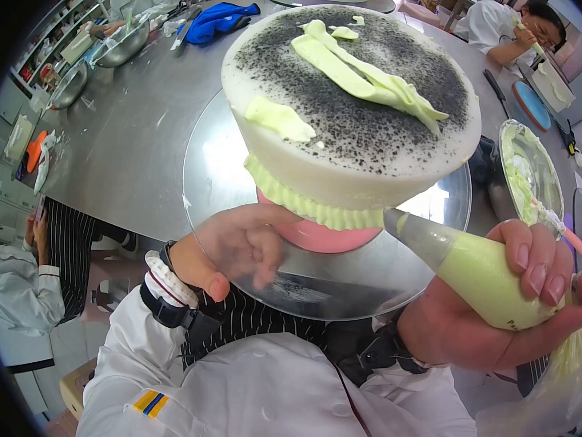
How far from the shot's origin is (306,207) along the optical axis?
0.410 feet

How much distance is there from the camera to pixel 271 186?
0.12 m

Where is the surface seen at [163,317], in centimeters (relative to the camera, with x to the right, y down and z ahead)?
(-16.0, 11.8, 22.2)

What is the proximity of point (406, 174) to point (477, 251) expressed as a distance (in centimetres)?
5.6

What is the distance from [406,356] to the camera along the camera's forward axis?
0.519ft

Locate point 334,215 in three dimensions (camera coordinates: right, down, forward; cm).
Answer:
(2.4, -0.1, 12.4)

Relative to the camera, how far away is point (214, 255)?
202 millimetres

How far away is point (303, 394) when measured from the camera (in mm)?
199

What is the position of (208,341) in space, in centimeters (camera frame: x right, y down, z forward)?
(-19.3, 27.3, 42.4)

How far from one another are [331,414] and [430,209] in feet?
0.97

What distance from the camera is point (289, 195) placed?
0.407 ft

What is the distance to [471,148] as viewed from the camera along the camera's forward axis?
77 millimetres

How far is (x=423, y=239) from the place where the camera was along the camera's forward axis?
0.324 ft

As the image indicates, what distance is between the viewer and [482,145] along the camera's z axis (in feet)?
0.88
